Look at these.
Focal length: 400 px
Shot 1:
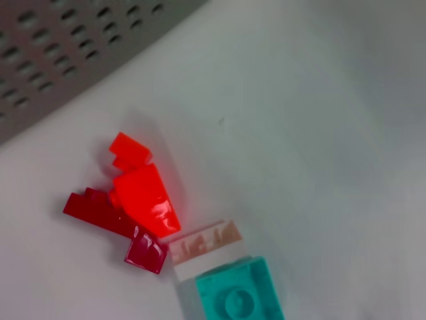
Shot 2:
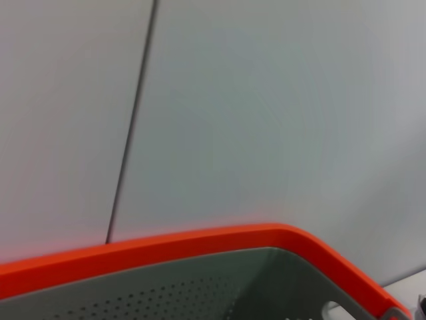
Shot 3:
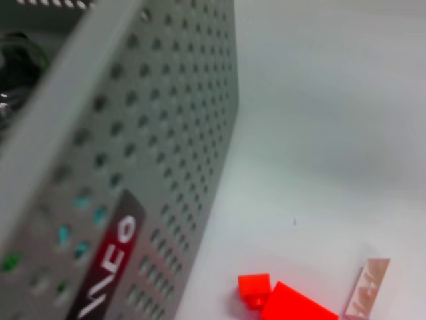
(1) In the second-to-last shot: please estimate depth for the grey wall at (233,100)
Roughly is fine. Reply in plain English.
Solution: That's 12 in.
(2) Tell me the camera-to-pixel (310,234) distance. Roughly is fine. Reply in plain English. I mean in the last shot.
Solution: I'd say 9 in.
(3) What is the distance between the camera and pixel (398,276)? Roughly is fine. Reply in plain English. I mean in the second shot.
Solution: Somewhere near 28 in.
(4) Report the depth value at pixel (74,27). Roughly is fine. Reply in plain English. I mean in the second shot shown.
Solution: Depth: 9 in.
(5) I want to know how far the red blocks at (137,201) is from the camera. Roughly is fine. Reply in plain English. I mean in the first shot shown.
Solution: Looks like 7 in.
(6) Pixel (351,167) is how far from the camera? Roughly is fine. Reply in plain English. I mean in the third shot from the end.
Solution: Depth: 8 in.
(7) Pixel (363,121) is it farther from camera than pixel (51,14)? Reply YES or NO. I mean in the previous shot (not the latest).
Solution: YES.
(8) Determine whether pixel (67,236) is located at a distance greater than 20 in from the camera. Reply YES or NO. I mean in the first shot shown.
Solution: NO.
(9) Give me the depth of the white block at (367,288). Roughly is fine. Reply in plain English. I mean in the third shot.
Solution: Estimated at 8 in.
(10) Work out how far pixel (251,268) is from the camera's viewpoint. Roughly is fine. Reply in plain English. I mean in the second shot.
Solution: 16 in.
